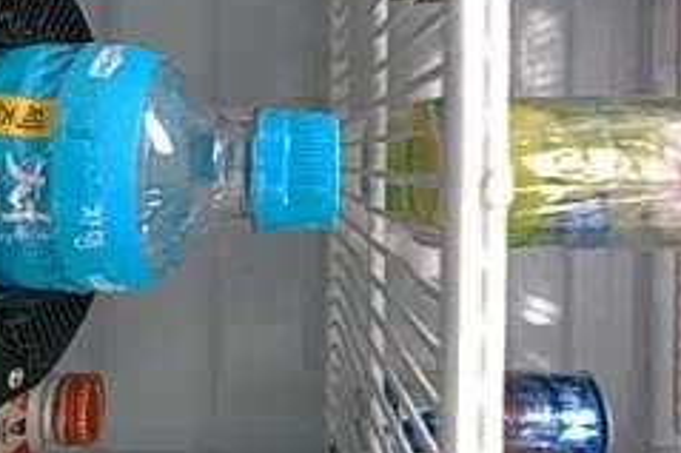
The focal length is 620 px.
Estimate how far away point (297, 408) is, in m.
0.498
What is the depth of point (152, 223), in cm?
15.2
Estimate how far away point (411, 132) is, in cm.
22.3
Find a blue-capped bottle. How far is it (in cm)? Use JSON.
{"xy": [29, 166], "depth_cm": 14.3}
